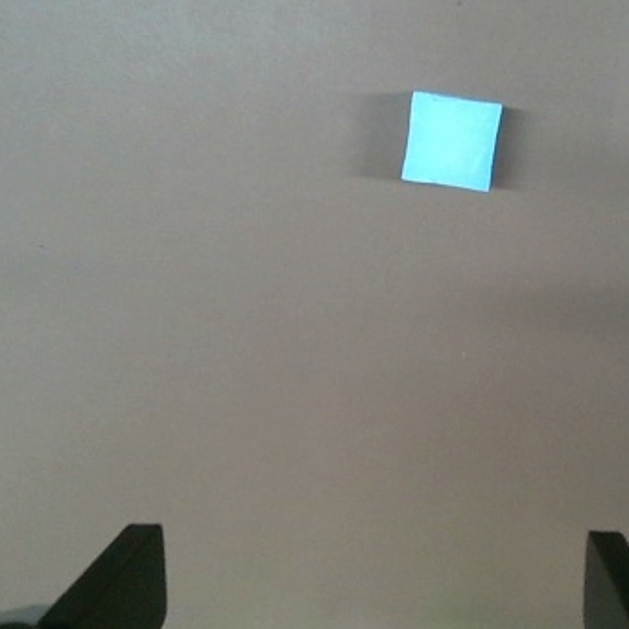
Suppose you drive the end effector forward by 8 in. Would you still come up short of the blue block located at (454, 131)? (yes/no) yes
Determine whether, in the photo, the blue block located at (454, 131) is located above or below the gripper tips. The blue block located at (454, 131) appears above the gripper tips in the photo.
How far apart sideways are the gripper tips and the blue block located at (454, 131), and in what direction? It comes to 32 mm right.
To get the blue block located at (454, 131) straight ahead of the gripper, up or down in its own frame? The gripper should go up.
